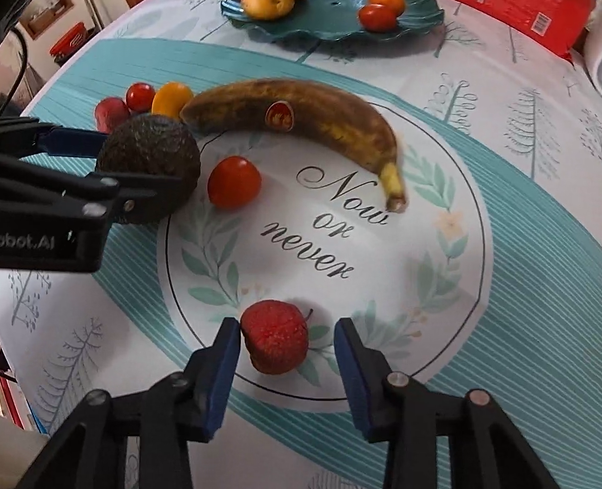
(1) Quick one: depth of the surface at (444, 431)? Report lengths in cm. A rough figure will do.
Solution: The camera is 6 cm from the surface at (444, 431).
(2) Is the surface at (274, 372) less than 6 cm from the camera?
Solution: no
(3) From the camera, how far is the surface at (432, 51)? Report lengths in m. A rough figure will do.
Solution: Somewhere near 0.21 m.
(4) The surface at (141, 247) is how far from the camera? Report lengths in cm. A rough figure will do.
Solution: It's about 16 cm away.
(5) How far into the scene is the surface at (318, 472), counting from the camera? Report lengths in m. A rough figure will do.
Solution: It's roughly 0.11 m from the lens.
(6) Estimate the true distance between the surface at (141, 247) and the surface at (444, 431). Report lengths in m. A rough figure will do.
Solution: My estimate is 0.18 m.
